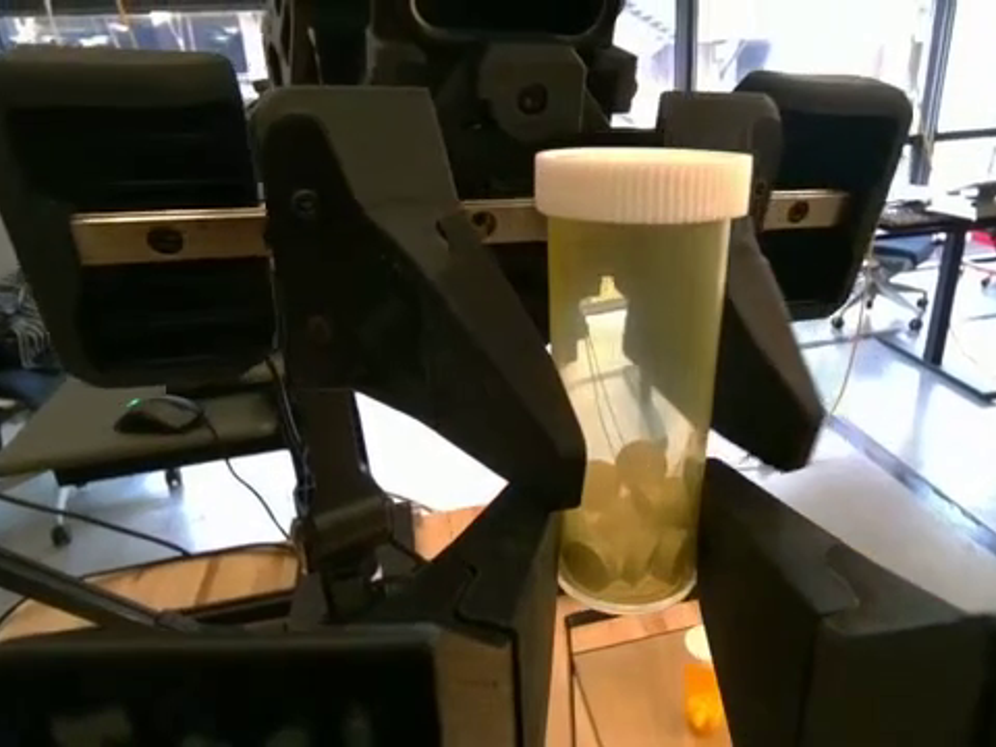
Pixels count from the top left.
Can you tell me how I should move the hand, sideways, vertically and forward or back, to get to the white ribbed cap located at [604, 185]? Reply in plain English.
I'd say 1 cm to the left, 5 cm up and 2 cm back.
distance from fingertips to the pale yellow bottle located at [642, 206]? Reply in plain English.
The gap is 5 cm.
